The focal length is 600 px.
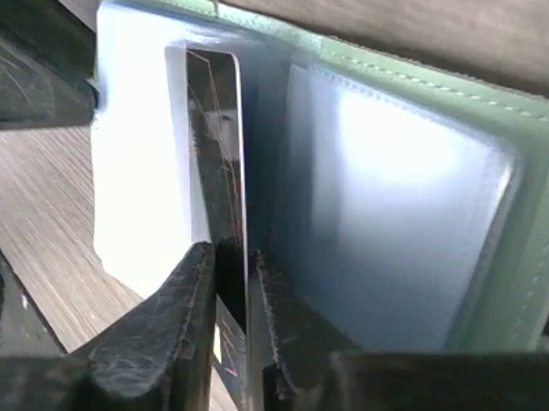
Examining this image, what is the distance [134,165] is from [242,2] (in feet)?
0.199

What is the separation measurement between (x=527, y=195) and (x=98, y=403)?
0.269ft

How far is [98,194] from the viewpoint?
0.659 ft

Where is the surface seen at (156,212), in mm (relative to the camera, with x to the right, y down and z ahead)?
(-36, 2, 179)

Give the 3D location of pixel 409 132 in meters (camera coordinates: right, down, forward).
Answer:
(0.025, -0.013, 0.111)

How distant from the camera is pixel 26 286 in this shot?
13.38 inches

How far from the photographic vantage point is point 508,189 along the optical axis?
0.099 meters

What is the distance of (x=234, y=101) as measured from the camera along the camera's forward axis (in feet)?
0.415

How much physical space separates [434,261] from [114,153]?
0.368ft

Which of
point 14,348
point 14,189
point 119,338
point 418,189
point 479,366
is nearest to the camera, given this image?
point 479,366

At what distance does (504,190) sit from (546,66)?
0.070 feet

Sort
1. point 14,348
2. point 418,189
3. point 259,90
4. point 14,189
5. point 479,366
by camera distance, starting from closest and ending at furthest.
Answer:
1. point 479,366
2. point 418,189
3. point 259,90
4. point 14,189
5. point 14,348

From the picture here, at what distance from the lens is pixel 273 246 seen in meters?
0.148

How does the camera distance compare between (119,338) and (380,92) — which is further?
(380,92)

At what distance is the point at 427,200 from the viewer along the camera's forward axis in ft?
0.361

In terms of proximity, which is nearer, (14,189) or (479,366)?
(479,366)

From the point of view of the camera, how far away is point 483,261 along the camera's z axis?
0.345 ft

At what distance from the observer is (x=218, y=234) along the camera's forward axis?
0.144 metres

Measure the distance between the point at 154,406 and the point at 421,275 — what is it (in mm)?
63

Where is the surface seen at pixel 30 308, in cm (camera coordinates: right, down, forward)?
(-14.3, 6.0, 34.1)

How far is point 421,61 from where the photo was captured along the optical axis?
0.116m

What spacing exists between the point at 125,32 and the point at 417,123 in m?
0.096

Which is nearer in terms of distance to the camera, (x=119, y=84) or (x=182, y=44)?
(x=182, y=44)
